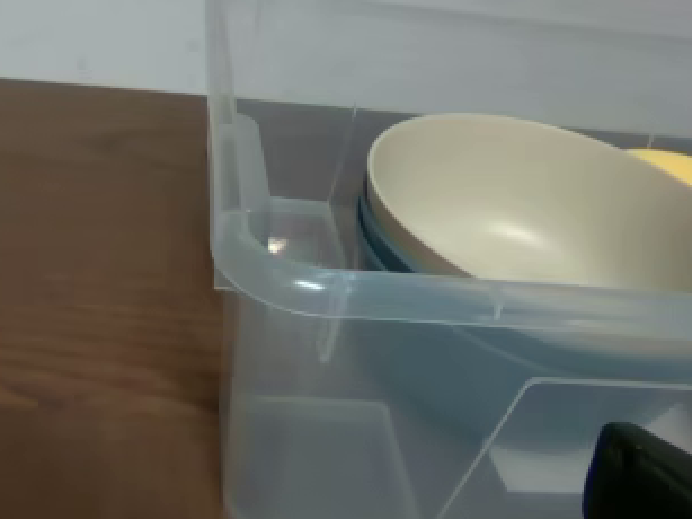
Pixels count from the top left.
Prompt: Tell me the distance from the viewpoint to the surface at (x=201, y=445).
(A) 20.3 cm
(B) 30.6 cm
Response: B

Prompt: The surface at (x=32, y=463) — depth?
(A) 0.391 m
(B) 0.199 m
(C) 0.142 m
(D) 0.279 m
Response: D

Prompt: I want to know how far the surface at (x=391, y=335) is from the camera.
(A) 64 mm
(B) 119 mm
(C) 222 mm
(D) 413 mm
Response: C

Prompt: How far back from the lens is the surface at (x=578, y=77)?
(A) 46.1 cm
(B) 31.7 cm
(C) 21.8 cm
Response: A

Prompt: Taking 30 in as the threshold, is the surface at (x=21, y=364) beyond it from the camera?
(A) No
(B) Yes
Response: A

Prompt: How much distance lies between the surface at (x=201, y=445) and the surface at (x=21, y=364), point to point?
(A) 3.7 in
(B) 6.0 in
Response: A

